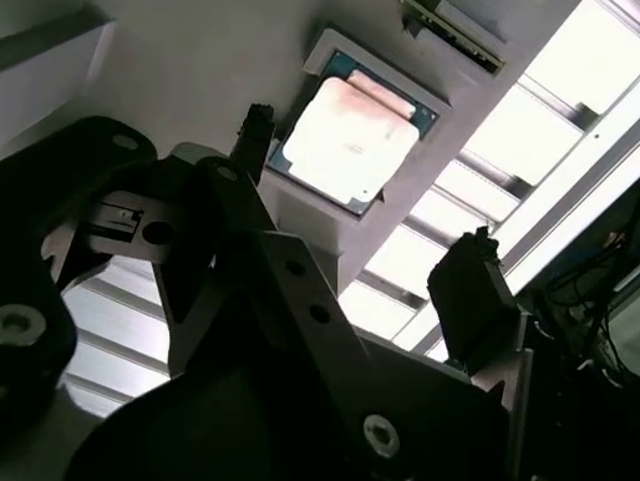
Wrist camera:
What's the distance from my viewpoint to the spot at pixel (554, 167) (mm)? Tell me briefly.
The spot at pixel (554, 167) sits 218 millimeters from the camera.
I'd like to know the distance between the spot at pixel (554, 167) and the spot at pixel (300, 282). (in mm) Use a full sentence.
As the crow flies, the spot at pixel (554, 167) to the spot at pixel (300, 282) is 177 millimeters.
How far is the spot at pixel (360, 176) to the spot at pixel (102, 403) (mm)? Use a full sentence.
The actual distance between the spot at pixel (360, 176) and the spot at pixel (102, 403) is close to 232 millimeters.
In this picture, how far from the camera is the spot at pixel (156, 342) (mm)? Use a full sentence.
The camera depth at the spot at pixel (156, 342) is 284 millimeters.
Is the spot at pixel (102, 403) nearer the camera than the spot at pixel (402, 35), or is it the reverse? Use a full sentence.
Checking the spot at pixel (102, 403) against the spot at pixel (402, 35), the one with less depth is the spot at pixel (402, 35).
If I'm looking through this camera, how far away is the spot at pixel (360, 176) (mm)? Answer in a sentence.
The distance between the camera and the spot at pixel (360, 176) comes out to 199 millimeters.
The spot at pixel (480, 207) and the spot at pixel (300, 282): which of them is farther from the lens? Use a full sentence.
Of the spot at pixel (480, 207) and the spot at pixel (300, 282), the one sitting further away is the spot at pixel (480, 207).
